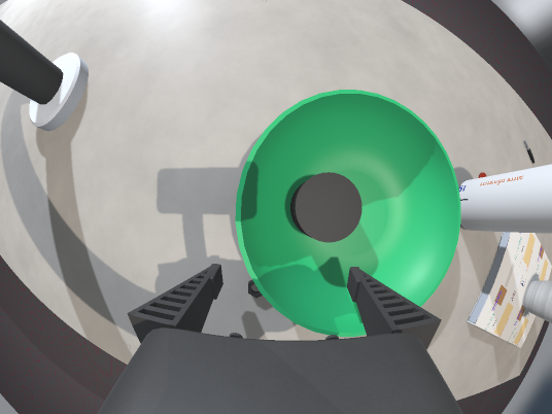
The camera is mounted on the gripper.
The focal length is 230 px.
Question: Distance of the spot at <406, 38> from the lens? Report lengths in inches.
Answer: 7.3 in

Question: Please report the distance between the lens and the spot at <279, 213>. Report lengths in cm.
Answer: 16.0 cm

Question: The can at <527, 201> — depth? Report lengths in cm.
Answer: 9.4 cm

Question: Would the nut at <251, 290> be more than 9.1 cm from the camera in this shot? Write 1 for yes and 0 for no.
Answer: 1

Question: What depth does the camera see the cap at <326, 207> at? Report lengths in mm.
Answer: 142 mm

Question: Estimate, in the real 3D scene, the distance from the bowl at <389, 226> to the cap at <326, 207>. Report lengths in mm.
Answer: 69 mm

